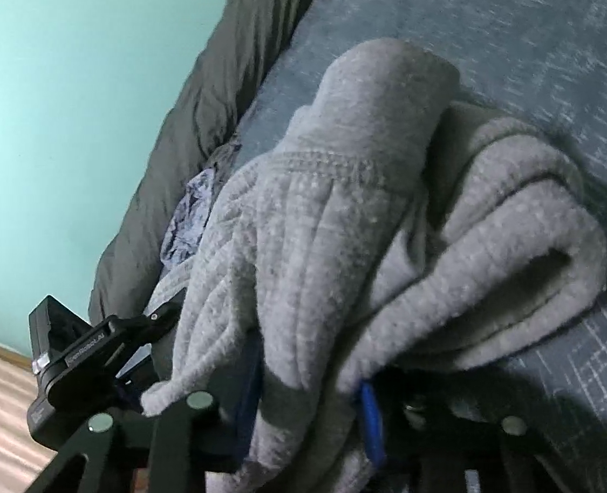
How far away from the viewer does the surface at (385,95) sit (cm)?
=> 8.9 cm
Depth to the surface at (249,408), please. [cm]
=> 7.9 cm
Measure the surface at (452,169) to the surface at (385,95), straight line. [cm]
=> 3.0 cm
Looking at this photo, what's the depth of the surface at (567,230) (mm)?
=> 65 mm
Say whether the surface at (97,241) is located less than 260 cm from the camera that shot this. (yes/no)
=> yes
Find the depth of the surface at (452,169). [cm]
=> 9.0 cm
